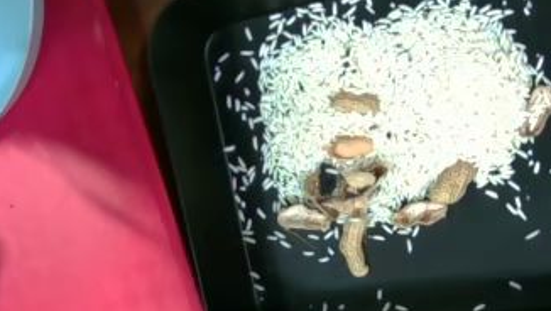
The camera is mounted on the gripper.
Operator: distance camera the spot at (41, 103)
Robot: 13.0 inches.
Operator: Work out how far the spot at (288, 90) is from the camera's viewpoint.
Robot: 11.1 inches.
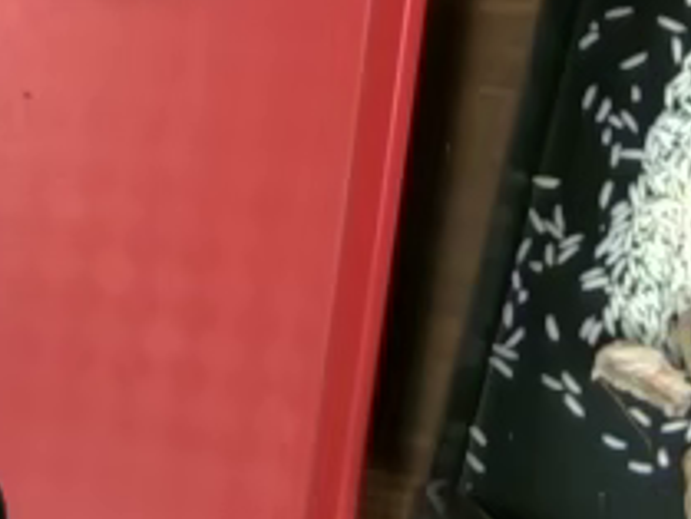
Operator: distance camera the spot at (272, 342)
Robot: 12.1 inches.
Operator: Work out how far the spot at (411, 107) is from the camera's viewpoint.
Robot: 10.9 inches.
